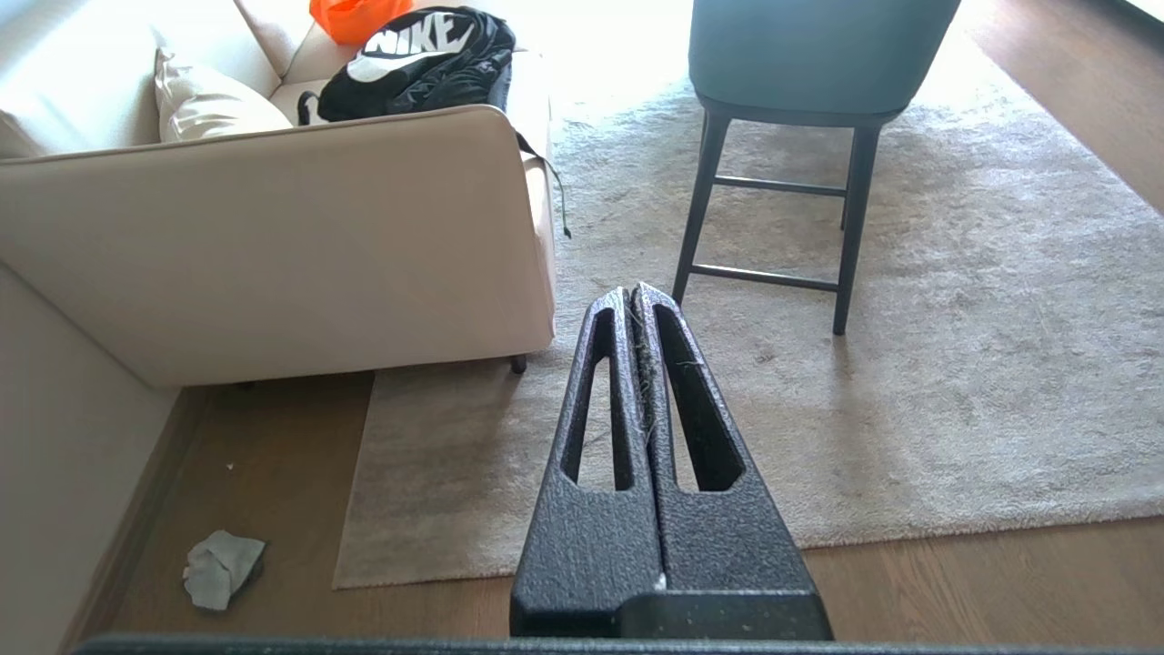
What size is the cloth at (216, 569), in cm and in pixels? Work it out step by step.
Real span ~ 11.6 cm
Edges: (187, 562), (248, 578)
Span in pixels = sqrt((248 - 187)**2 + (578 - 562)**2) = 63 px
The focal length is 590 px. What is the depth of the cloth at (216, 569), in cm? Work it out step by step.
Depth = focal length * real span / span in pixels = 590 * 11.6 / 63 = 108.6 cm
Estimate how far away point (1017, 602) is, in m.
0.95
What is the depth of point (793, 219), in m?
1.57
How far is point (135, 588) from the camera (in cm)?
109.7
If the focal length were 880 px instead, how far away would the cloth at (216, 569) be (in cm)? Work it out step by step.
Depth = focal length * real span / span in pixels = 880 * 11.6 / 63 = 162.0 cm
